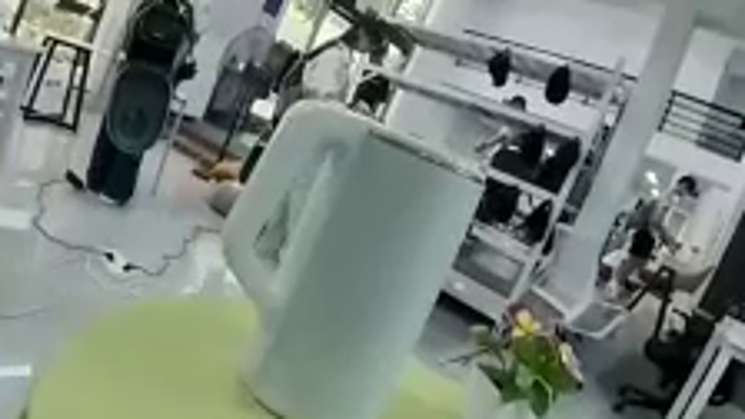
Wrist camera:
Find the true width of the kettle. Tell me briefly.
About 17.6 cm, judging by the image.

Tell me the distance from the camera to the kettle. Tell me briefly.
I'd estimate 37.9 cm.

